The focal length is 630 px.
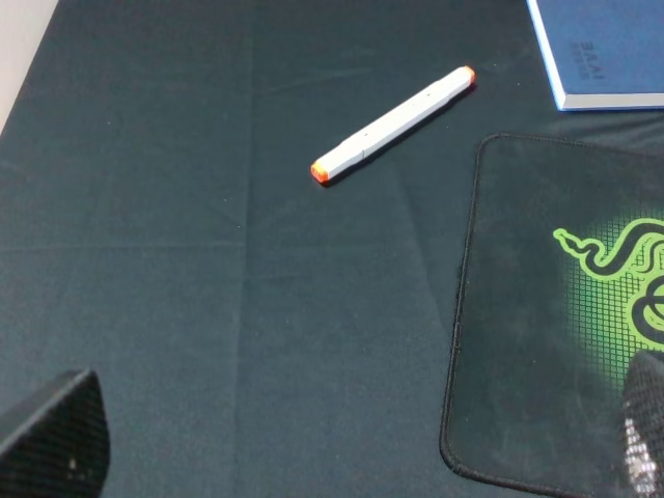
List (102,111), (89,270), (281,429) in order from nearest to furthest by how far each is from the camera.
(281,429) → (89,270) → (102,111)

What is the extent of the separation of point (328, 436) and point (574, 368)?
145mm

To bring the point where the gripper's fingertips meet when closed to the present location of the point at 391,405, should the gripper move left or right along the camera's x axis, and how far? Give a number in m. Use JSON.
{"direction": "right", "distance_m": 0.027}

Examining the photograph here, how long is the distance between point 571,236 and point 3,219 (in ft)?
1.220

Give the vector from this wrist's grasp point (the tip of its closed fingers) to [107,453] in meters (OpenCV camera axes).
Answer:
(-0.049, 0.009, 0.001)

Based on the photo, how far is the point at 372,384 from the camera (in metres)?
0.359

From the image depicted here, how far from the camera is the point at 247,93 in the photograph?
0.480 meters

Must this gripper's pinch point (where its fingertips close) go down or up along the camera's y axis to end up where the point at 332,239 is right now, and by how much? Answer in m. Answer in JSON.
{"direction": "up", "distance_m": 0.039}

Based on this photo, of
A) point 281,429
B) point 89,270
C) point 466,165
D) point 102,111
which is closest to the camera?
point 281,429

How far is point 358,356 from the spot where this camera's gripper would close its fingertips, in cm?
24.6

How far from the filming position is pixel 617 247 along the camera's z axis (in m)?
0.406

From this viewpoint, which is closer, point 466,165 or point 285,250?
point 285,250

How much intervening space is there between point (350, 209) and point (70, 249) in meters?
0.183

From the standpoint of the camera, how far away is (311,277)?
1.297ft

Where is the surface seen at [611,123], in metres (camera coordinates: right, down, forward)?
(0.199, -0.094, 0.462)

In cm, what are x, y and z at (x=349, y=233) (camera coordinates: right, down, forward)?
(0.7, -1.2, 41.2)

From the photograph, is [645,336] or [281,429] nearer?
[281,429]

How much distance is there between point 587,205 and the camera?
0.423m

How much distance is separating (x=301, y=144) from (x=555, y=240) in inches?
7.34

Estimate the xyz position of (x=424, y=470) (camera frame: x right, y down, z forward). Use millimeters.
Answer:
(46, 115, 335)

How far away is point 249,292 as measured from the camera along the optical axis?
390 mm

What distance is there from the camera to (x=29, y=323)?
0.380 meters

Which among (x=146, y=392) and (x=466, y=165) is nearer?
(x=146, y=392)

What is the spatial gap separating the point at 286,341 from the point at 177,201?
129 mm

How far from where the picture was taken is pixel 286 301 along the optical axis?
38.7 cm

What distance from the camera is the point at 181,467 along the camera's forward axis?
1.103ft

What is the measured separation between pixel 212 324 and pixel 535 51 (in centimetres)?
33.3
